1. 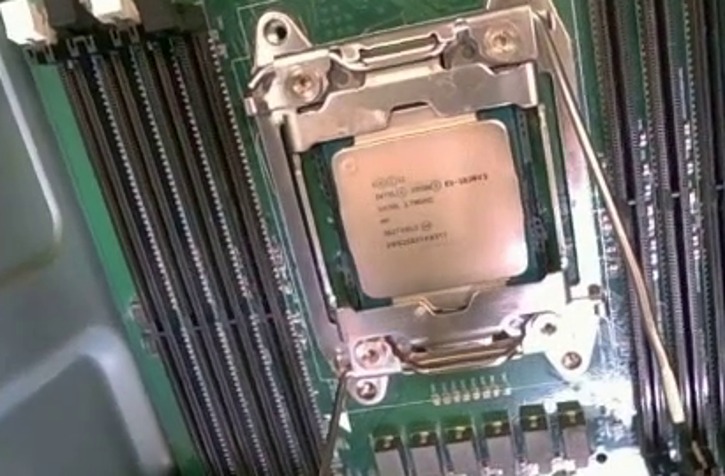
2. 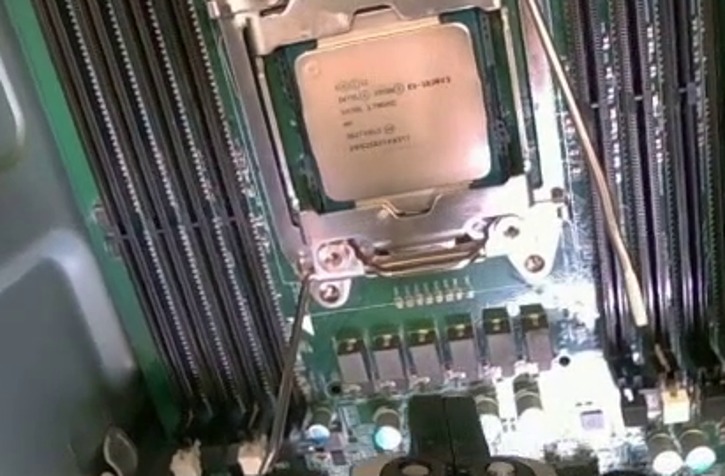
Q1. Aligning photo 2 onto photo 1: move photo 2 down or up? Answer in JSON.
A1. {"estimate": "down"}

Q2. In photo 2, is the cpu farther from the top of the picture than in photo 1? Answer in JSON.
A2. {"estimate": "no"}

